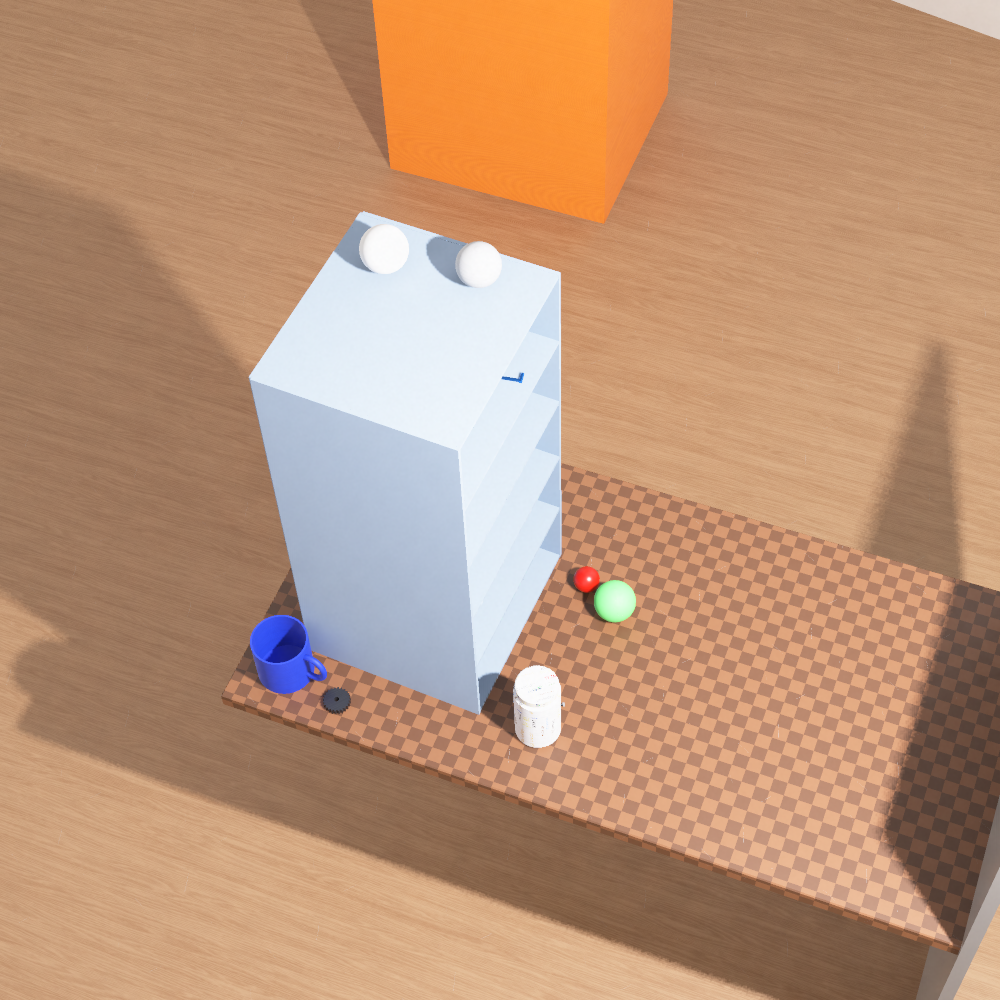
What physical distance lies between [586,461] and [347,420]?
172.5cm

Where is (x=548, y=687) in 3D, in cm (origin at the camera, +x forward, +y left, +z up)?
(269.9, -7.2, -27.9)

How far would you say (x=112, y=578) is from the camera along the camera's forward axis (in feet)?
12.698

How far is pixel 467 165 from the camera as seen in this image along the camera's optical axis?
444.7 centimetres

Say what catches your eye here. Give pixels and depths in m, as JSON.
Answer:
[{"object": "gear", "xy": [335, 704], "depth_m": 2.840}]

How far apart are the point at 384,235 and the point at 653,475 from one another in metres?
1.679

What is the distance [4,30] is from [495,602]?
289.4 cm

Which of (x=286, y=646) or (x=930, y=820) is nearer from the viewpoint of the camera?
(x=930, y=820)

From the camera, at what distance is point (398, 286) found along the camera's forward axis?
8.019 feet

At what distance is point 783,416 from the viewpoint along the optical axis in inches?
160.30

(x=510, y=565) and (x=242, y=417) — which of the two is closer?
(x=510, y=565)

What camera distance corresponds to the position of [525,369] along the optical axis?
2529 millimetres

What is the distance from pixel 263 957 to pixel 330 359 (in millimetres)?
1451

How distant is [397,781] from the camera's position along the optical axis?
357.1 cm

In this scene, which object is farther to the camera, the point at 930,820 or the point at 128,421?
the point at 128,421

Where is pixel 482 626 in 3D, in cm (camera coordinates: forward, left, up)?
(276.2, 2.7, -19.3)

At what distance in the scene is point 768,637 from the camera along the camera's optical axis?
2.900m

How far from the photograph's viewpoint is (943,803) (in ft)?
8.935
